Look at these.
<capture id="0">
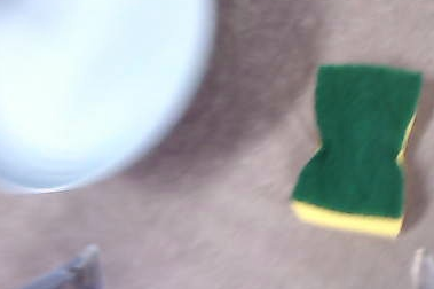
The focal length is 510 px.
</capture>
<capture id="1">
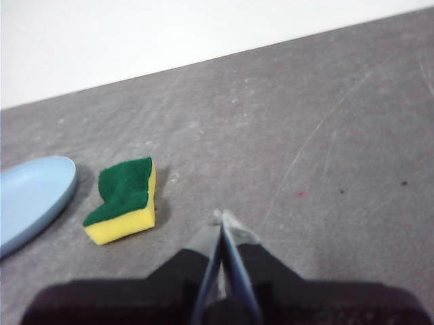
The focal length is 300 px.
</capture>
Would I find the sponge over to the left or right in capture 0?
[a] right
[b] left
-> [a]
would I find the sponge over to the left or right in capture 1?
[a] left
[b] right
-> [a]
